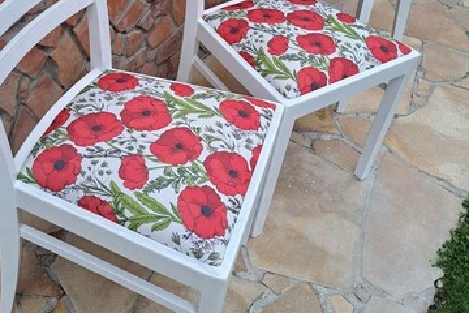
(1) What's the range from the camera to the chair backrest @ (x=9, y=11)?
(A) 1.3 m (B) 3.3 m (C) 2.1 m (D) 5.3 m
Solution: A
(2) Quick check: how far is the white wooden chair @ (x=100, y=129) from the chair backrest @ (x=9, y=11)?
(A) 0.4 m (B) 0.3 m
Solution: B
